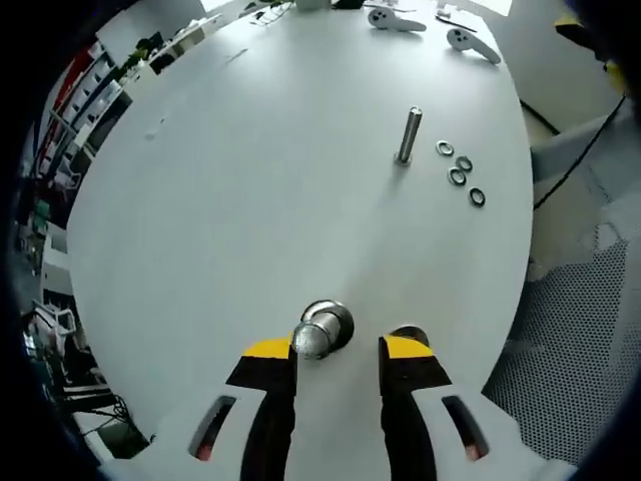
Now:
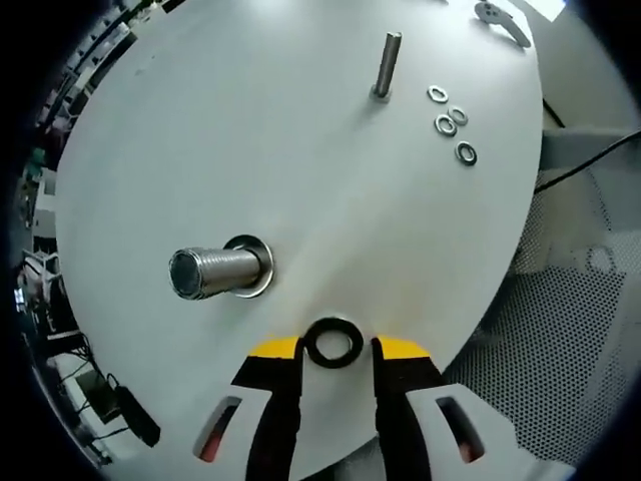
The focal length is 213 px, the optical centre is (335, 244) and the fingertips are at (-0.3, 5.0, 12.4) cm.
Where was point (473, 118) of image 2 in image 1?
[475, 162]
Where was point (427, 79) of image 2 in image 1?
[433, 135]
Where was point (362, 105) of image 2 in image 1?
[388, 173]
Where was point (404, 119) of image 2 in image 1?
[424, 178]
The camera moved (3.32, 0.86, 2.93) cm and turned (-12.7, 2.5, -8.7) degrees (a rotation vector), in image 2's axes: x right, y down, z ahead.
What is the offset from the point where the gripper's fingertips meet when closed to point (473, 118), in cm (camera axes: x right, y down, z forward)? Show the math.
Match in image 1: (475, 162)
Lens distortion: large, but it mostly cancels out here
Without the rotation = (475, 162) rotated by (12.7, -2.5, 8.7) degrees = (491, 130)
Disparity in x = 491 - 473 = 18 px
Pixels from centre = 491 - 335 = 156 px
Depth = (focal length * move right - pixels from centre * move ahead) / disparity = (213 * 3.32 - 156 * 2.93) / 18 = (707.16 - 457.08) / 18 = 250.08 / 18 = 13.9 cm
Right of the camera: about 12.7 cm
Down from the camera: about -11.5 cm
From the fingertips = (right, down, depth) - fingertips = (12.7, -11.5, 13.9) - (-0.3, 5.0, 12.4) = (13.0, -16.5, 1.5) cm
Between the fingers? no
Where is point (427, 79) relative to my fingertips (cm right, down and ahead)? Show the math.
Match in image 1: (433, 135)
Lens distortion: too large to triangulate
Depth: about 13.2 cm
Right of the camera: about 8.1 cm
Down from the camera: about -14.5 cm
From the fingertips = (right, down, depth) - fingertips = (8.1, -14.5, 13.2) - (-0.3, 5.0, 12.4) = (8.4, -19.5, 0.8) cm
Between the fingers? no
